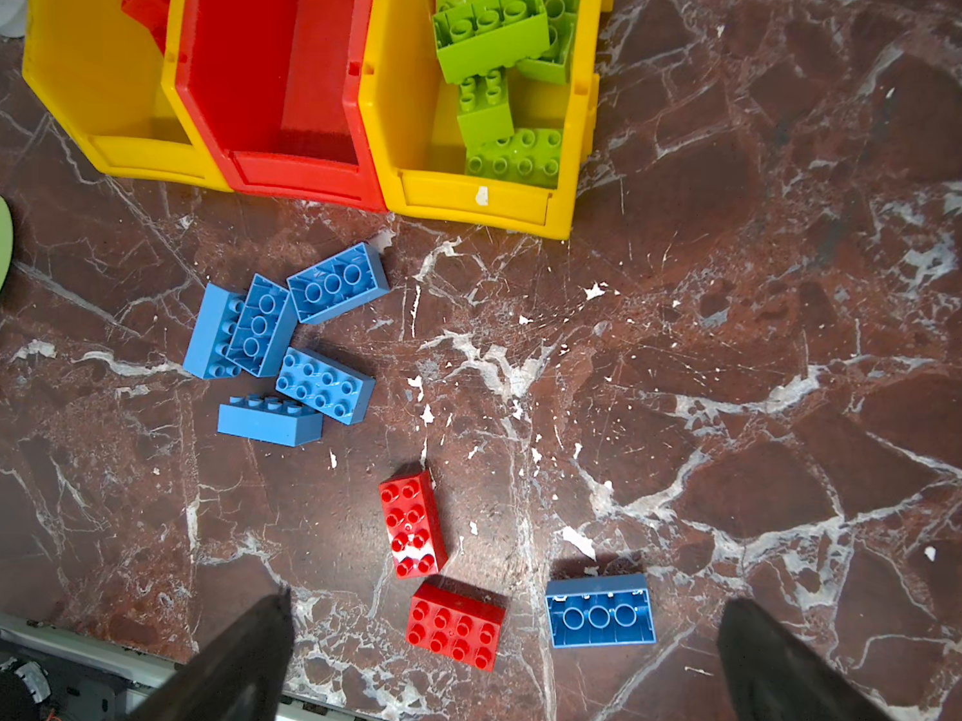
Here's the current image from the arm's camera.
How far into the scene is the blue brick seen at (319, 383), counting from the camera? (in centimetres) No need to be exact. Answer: 31 cm
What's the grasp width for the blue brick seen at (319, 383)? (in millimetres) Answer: 34 mm
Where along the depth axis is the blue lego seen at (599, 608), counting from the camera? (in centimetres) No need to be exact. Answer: 28 cm
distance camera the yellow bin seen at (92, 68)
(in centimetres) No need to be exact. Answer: 31 cm
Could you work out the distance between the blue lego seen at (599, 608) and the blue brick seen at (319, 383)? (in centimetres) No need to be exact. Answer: 24 cm
